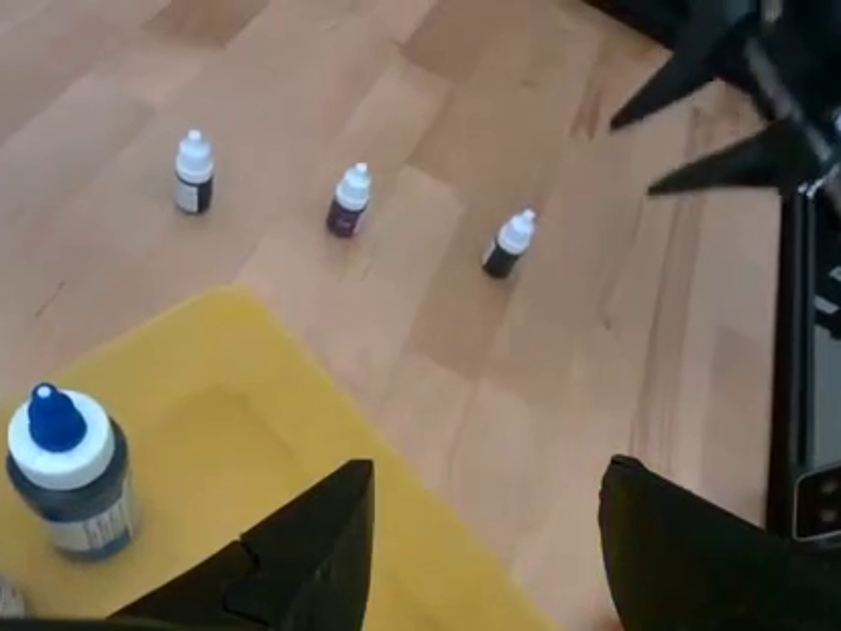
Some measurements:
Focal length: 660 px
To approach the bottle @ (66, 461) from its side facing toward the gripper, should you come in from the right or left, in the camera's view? Right
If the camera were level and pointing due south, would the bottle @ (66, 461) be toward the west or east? East
